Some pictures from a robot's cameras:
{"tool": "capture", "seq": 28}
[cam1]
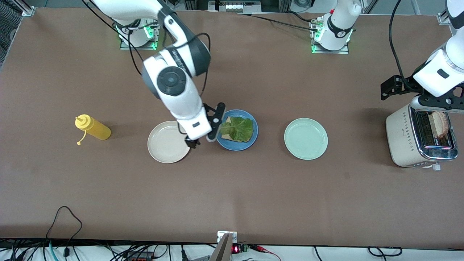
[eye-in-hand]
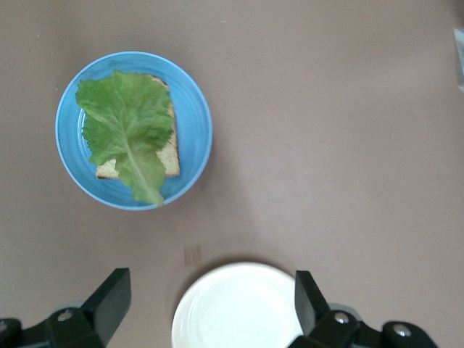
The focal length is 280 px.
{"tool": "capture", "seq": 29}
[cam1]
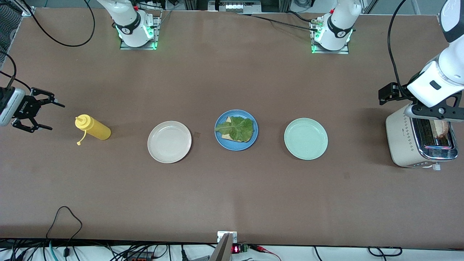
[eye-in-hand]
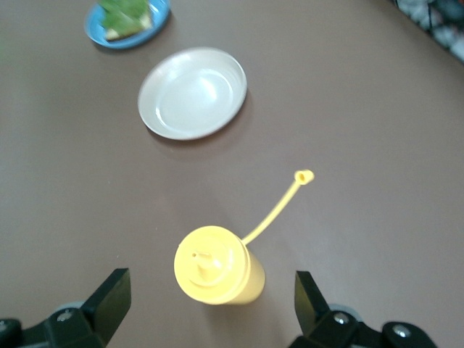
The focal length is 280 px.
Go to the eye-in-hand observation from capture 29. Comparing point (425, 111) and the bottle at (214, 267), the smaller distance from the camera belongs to the bottle at (214, 267).
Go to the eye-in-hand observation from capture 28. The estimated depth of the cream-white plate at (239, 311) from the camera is 38.6cm.
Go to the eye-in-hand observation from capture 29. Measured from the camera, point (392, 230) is 36.0cm away.
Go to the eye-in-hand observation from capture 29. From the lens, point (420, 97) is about 43.2cm away.
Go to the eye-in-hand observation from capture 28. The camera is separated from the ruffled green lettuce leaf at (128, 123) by 34.1cm.
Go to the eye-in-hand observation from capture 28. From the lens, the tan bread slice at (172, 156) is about 36.1cm away.
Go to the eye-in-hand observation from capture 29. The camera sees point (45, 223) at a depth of 46.8cm.
